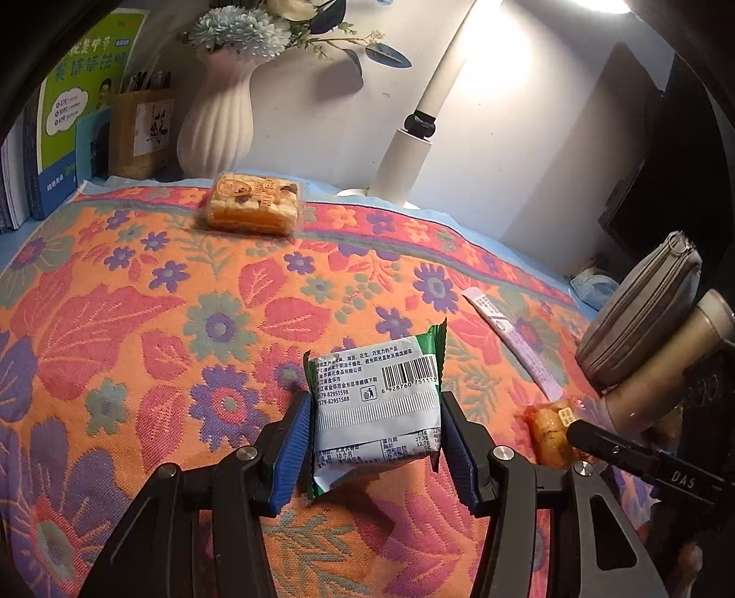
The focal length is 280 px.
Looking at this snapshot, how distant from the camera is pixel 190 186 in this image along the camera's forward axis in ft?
0.721

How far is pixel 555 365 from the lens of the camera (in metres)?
0.248

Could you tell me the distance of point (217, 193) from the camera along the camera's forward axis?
18.4 centimetres

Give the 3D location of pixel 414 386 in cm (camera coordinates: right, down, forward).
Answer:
(1.8, 2.4, 11.1)

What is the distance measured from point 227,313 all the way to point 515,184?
471 mm

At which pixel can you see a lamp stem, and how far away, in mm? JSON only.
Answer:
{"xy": [413, 138], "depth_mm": 266}

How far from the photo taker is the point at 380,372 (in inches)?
4.55

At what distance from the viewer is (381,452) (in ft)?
0.323

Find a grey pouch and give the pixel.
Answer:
(638, 313)

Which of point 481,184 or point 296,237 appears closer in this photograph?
point 296,237

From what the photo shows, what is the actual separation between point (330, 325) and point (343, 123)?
30.1 centimetres

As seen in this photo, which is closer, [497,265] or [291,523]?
[291,523]

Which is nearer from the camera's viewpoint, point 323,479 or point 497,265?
point 323,479

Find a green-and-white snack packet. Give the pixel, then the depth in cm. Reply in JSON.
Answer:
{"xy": [374, 396], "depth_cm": 11.1}

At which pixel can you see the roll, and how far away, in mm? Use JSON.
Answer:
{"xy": [549, 428], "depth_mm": 163}

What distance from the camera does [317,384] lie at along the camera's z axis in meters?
0.117

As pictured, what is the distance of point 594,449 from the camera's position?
12.5 centimetres

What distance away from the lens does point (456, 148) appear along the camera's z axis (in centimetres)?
34.7

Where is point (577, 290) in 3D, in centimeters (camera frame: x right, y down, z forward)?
(46.0, -7.9, 49.8)

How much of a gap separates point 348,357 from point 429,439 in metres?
0.049

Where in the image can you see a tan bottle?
(666,368)

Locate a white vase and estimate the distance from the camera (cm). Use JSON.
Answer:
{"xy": [216, 124], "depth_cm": 20.8}

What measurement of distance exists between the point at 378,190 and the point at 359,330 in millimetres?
218
